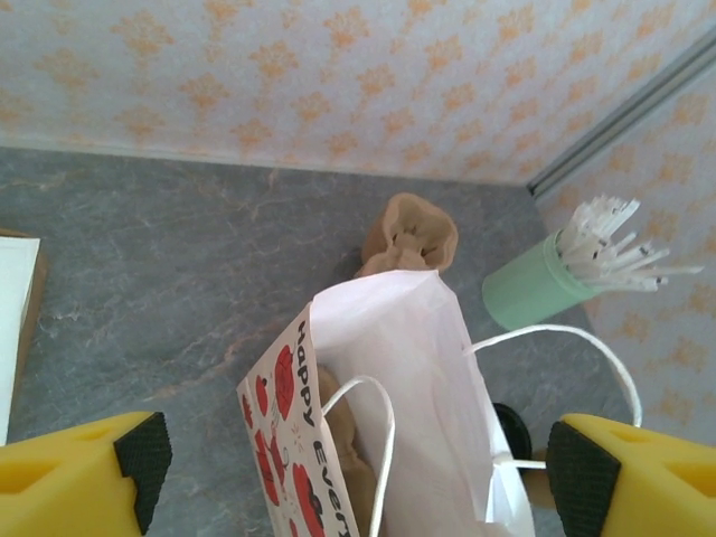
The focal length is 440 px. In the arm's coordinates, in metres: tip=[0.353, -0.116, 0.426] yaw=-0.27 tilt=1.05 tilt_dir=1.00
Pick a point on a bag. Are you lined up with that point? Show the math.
Bag: pixel (391, 369)
Where the gripper would land if lowered vertically: (167, 503)
Gap right in the image ≈ 0.157 m
Gap up in the image ≈ 0.107 m
Image right, in the arm's axes = (cos(yaw), sin(yaw)) = (cos(-0.27), sin(-0.27)) = (0.964, -0.267)
Image up, in the arm's axes = (-sin(yaw), cos(yaw)) = (0.267, 0.964)
Move = gap right * image right + gap up * image up = 0.157 * (0.964, -0.267) + 0.107 * (0.267, 0.964) = (0.180, 0.061) m
Target = tip + move = (0.353, -0.116) + (0.180, 0.061) = (0.533, -0.055) m
Distance to move = sqrt(0.180^2 + 0.061^2) = 0.190 m
Lined up (within 0.02 m)? 0.190 >= 0.02, so no
